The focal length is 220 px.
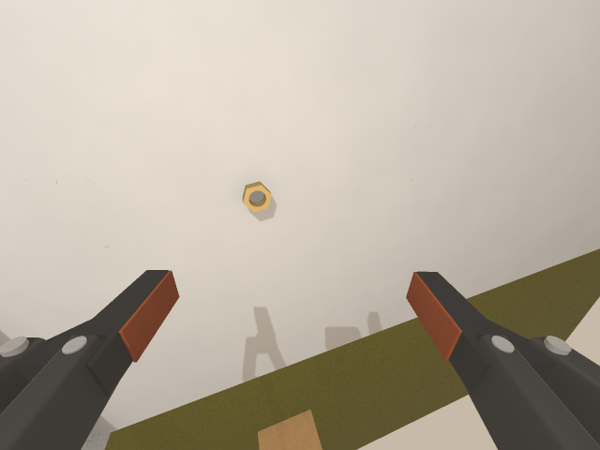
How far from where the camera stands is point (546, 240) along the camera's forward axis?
337 mm

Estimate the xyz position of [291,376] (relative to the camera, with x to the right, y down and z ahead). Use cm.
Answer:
(-7.6, 129.8, 187.8)

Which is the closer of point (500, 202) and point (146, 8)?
point (146, 8)

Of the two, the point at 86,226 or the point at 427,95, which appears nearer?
the point at 86,226

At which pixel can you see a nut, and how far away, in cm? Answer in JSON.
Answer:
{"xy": [260, 203], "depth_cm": 17.1}

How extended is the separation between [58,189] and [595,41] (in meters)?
0.453

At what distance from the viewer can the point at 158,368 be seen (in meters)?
0.221

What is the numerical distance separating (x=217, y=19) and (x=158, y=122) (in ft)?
0.219

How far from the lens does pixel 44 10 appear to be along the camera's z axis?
103mm

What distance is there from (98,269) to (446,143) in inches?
12.13

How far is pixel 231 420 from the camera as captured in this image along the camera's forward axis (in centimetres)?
190.2

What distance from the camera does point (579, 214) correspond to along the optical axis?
33.2cm

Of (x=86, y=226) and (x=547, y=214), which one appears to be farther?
(x=547, y=214)

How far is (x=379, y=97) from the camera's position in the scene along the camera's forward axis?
0.549 ft

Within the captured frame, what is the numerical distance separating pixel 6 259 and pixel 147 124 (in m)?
0.129

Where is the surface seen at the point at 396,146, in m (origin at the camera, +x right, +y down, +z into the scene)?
(0.083, -0.068, 0.190)

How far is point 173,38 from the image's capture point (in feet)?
0.395

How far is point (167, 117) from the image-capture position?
0.135m
